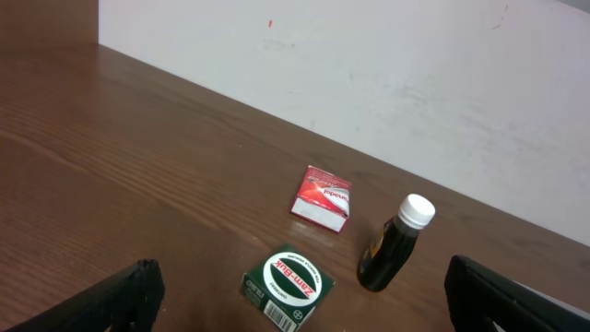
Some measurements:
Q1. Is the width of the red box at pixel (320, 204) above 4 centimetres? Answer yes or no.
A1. Yes

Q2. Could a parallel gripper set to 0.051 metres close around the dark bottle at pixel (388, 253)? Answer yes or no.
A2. Yes

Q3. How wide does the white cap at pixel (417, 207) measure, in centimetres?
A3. 2.9 centimetres

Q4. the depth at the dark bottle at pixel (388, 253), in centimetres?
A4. 29.7 centimetres

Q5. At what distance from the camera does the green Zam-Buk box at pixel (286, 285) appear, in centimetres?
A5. 25.8 centimetres

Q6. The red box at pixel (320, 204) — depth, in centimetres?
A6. 36.6 centimetres

